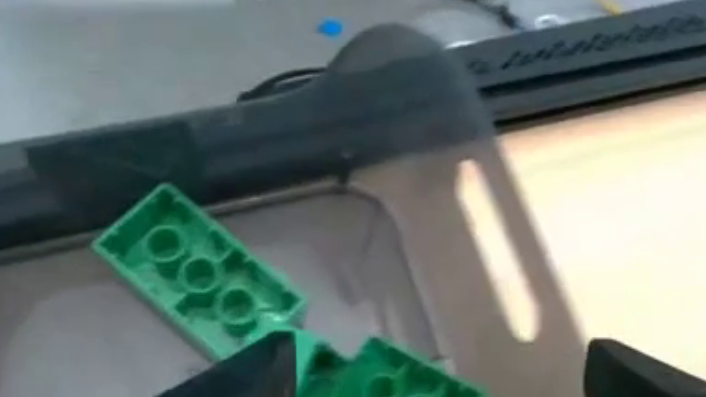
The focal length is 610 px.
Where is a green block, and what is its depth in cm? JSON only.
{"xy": [218, 291], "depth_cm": 20.2}
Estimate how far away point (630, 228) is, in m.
0.263
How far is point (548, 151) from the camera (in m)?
0.270
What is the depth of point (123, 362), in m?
0.211
